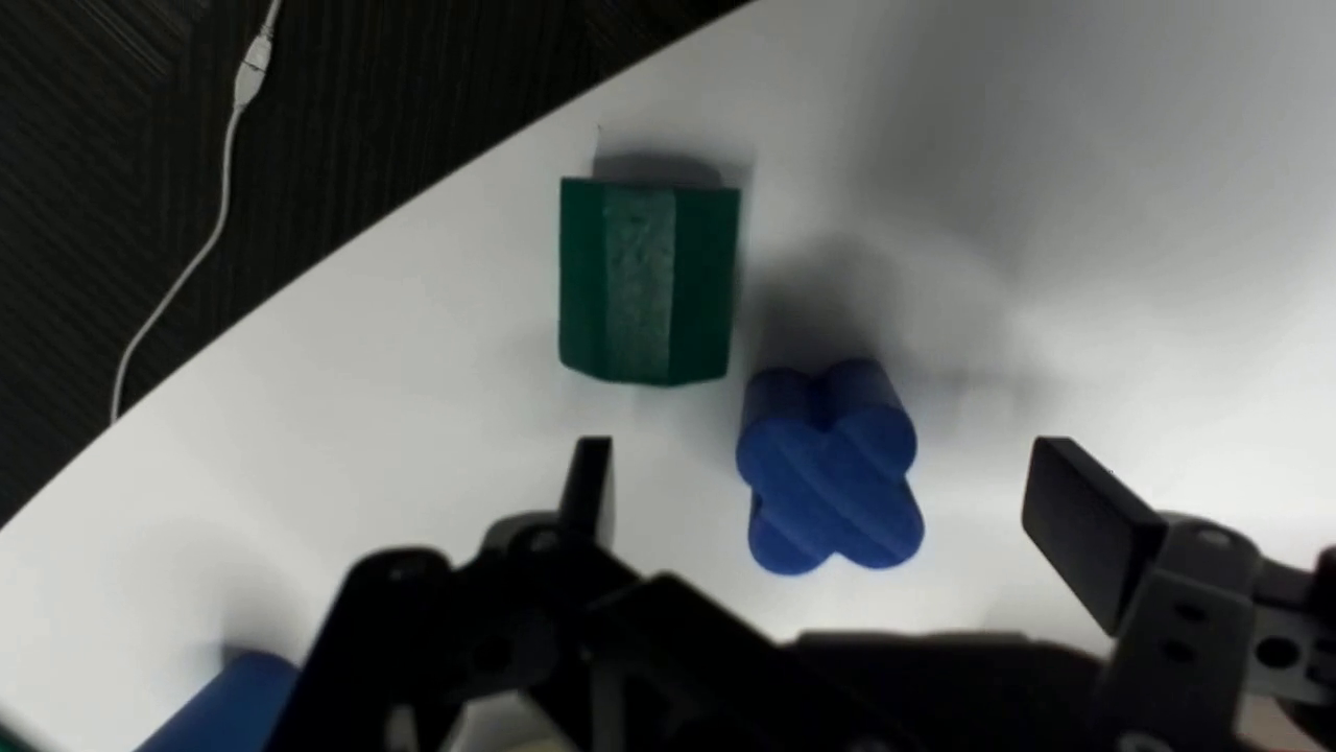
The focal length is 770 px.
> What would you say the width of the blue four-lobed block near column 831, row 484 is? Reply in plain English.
For the blue four-lobed block near column 831, row 484, the width is 3.6 centimeters.
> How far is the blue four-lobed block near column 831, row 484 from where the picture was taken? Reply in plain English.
The estimated depth of the blue four-lobed block near column 831, row 484 from the camera is 16.0 centimeters.
